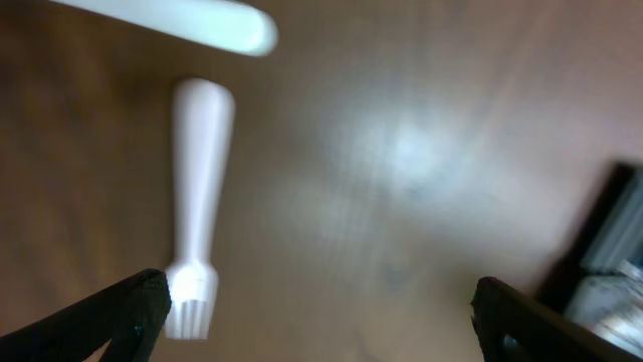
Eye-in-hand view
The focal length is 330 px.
<question>How should I move, left or right, to get my gripper in line with the white plastic utensil at (204, 102)? Answer in JSON.</question>
<answer>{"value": "left"}</answer>
<question>Up or down relative to the camera picture to get the arm pointing at the white plastic utensil at (204, 102)? Answer in JSON.</question>
<answer>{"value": "up"}</answer>
<question>What distance separates the white plastic utensil at (204, 102) from the camera? Use cm. Answer in JSON.</question>
<answer>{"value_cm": 16.9}</answer>
